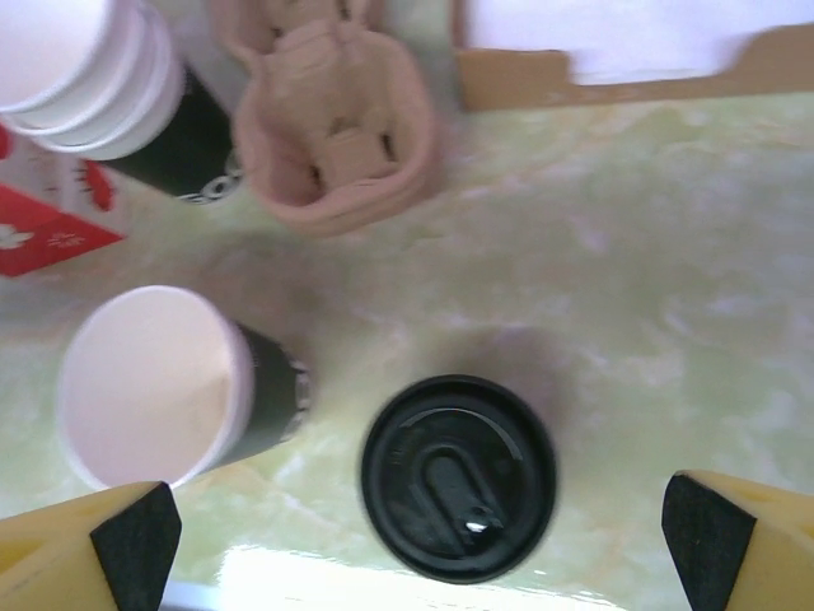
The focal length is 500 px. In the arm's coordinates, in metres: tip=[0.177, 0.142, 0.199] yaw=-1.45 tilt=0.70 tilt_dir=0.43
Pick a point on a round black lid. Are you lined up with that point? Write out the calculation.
Round black lid: at (459, 470)
Where the gripper would land, going straight down: (491, 454)
Gap right in the picture ≈ -0.013 m
Gap up in the picture ≈ -0.006 m
Picture right, in the arm's axes = (cos(yaw), sin(yaw)) = (cos(-1.45), sin(-1.45)) = (0.121, -0.993)
Picture up, in the arm's axes = (-sin(yaw), cos(yaw)) = (0.993, 0.121)
Move = gap right × picture right + gap up × picture up = -0.013 × (0.121, -0.993) + (-0.006) × (0.993, 0.121) = (-0.008, 0.012) m
New position = tip + move = (0.177, 0.142) + (-0.008, 0.012) = (0.169, 0.154) m
Length of the move = √((-0.008)² + 0.012²) = 0.014 m
Lined up (within 0.02 m)? 0.014 < 0.02, so yes
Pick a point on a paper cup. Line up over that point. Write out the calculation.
Paper cup: at (173, 393)
Where the gripper would land, going straight down: (491, 454)
Gap right in the picture ≈ -0.127 m
Gap up in the picture ≈ 0.026 m
Picture right, in the arm's axes = (cos(yaw), sin(yaw)) = (cos(-1.45), sin(-1.45)) = (0.121, -0.993)
Picture up, in the arm's axes = (-sin(yaw), cos(yaw)) = (0.993, 0.121)
Move = gap right × picture right + gap up × picture up = -0.127 × (0.121, -0.993) + 0.026 × (0.993, 0.121) = (0.010, 0.129) m
New position = tip + move = (0.177, 0.142) + (0.010, 0.129) = (0.187, 0.271) m
Length of the move = √(0.010² + 0.129²) = 0.129 m
Lined up before the move (within 0.02 m)? 0.129 ≥ 0.02, so no
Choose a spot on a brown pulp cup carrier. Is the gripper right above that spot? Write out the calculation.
Brown pulp cup carrier: at (337, 133)
Where the gripper would land, going straight down: (491, 454)
Gap right in the picture ≈ -0.090 m
Gap up in the picture ≈ 0.191 m
Picture right, in the arm's axes = (cos(yaw), sin(yaw)) = (cos(-1.45), sin(-1.45)) = (0.121, -0.993)
Picture up, in the arm's axes = (-sin(yaw), cos(yaw)) = (0.993, 0.121)
Move = gap right × picture right + gap up × picture up = -0.090 × (0.121, -0.993) + 0.191 × (0.993, 0.121) = (0.179, 0.112) m
New position = tip + move = (0.177, 0.142) + (0.179, 0.112) = (0.356, 0.254) m
Length of the move = √(0.179² + 0.112²) = 0.211 m
Lined up (within 0.02 m)? 0.211 ≥ 0.02, so no
